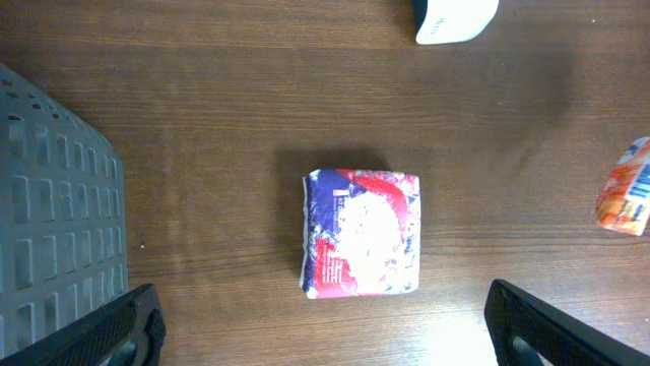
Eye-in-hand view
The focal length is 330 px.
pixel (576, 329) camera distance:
6.7 centimetres
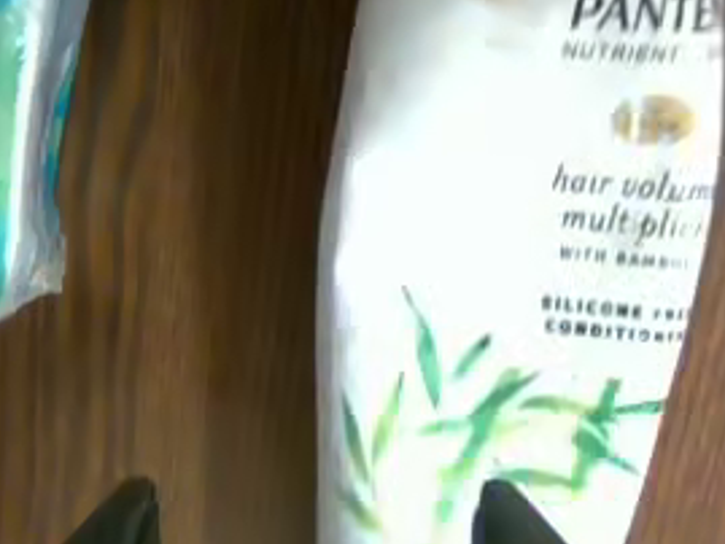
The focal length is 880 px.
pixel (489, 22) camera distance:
12.8 centimetres
